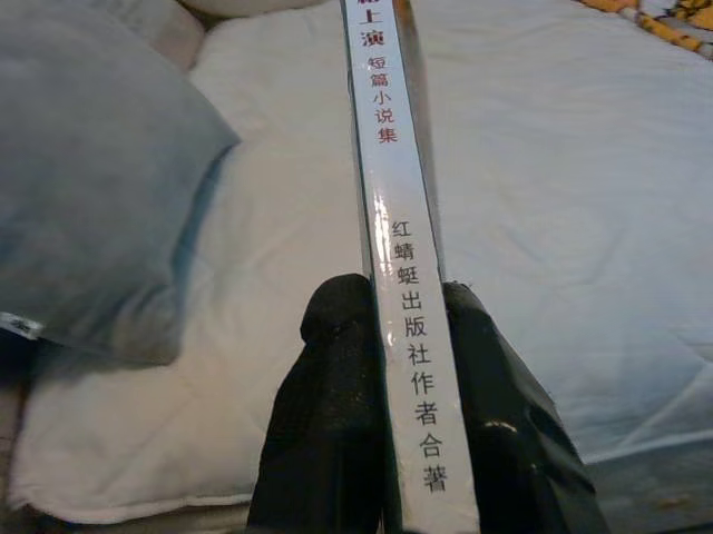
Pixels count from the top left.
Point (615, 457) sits 33.3 centimetres from the camera.
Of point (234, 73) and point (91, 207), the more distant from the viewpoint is point (234, 73).
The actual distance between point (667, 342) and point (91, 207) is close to 42.8 centimetres.
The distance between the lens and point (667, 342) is 32.8 centimetres.
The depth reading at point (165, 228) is 38.9 centimetres.
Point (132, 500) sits 32.6 centimetres from the camera.
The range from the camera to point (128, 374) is 35.8 centimetres.
